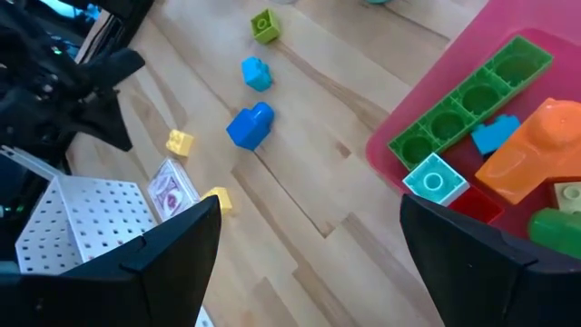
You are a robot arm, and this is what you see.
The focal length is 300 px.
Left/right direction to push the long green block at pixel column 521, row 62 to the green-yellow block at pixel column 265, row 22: left.
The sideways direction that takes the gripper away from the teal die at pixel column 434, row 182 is left.
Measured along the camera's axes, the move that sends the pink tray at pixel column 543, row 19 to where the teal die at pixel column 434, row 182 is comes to 107 mm to the left, 135 mm down and 29 mm back.
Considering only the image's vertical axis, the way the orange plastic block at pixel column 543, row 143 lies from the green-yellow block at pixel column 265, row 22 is down.
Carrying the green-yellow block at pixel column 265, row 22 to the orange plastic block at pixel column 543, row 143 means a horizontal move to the right in the frame.
